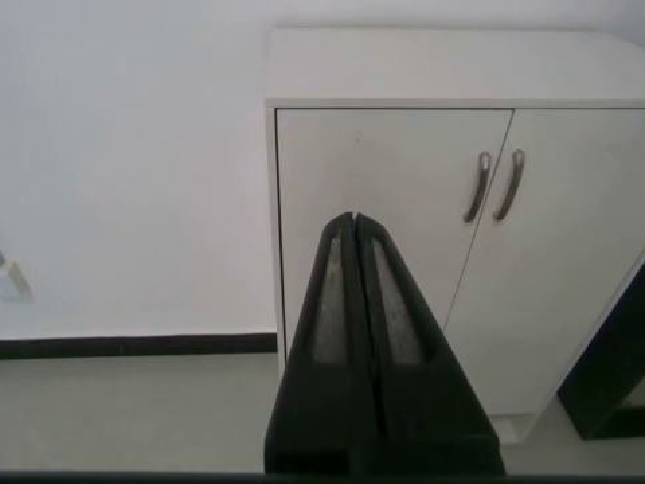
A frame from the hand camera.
Report the depth value at the spot at (35, 323).
A: 202 centimetres
B: 289 centimetres
C: 100 centimetres
D: 142 centimetres
Answer: C
Guess how far the spot at (238, 174) is from the lens.
A: 37 centimetres
B: 359 centimetres
C: 79 centimetres
D: 168 centimetres
Answer: C
Tell me how far into the scene the spot at (273, 360) sits, measured from the camera.
A: 36 centimetres
B: 63 centimetres
C: 110 centimetres
D: 21 centimetres
Answer: C
The spot at (441, 89) is how far from the camera?
A: 86 centimetres
B: 45 centimetres
Answer: B
distance from camera to the spot at (628, 151)?
A: 50 centimetres
B: 24 centimetres
C: 6 centimetres
D: 12 centimetres
Answer: A
